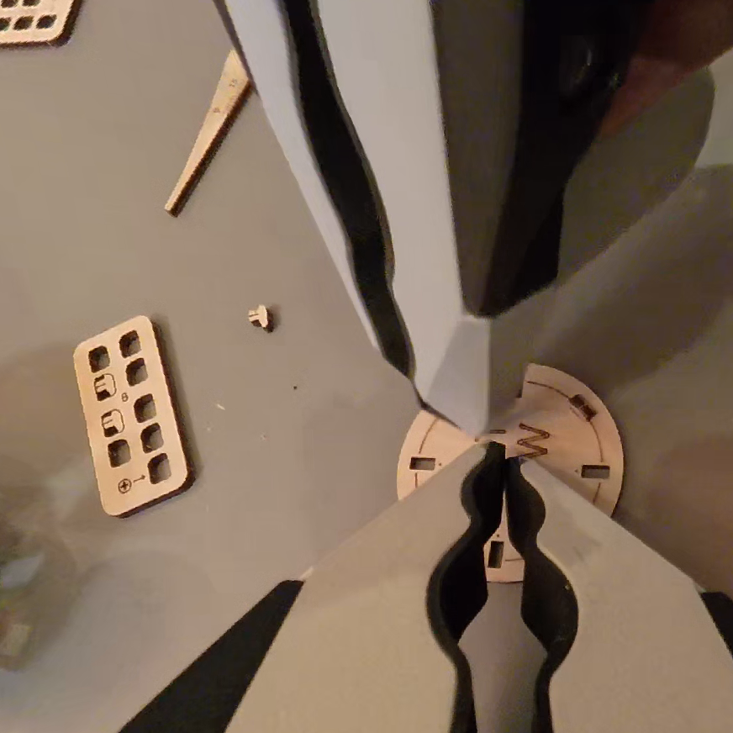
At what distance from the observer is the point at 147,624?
0.172 m

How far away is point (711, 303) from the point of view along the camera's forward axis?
0.501 feet

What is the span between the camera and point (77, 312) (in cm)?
22.7

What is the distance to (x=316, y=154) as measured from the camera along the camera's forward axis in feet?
0.401

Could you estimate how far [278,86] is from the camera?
120 mm

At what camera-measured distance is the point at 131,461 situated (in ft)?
0.630

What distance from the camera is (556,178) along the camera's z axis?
7.4 centimetres

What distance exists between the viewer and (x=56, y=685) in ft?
0.571
